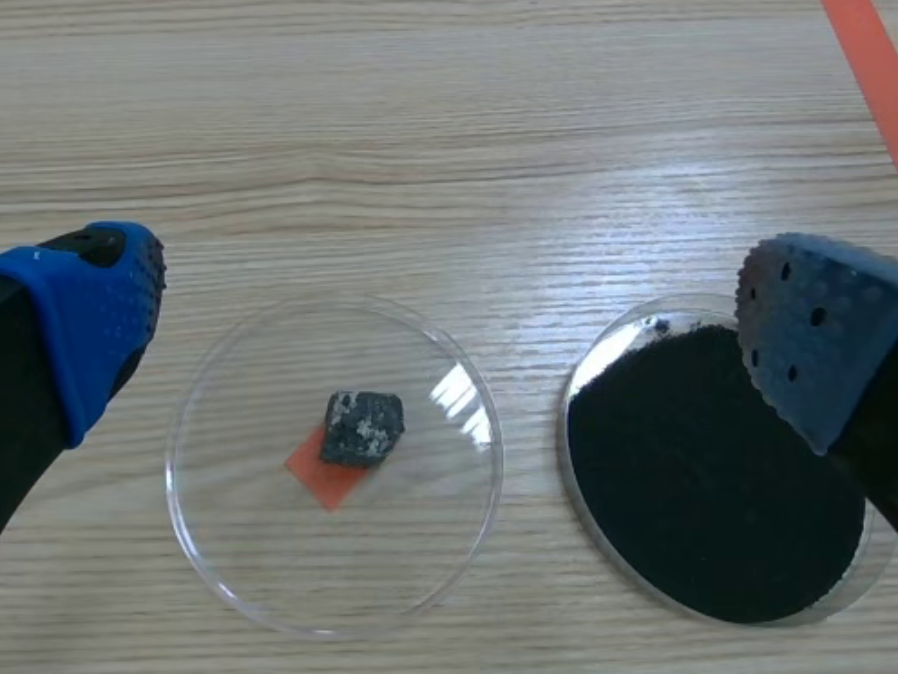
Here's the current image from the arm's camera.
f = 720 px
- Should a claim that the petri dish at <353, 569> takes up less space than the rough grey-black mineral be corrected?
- Yes.
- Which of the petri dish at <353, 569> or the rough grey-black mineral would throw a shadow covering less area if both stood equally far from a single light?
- The rough grey-black mineral.
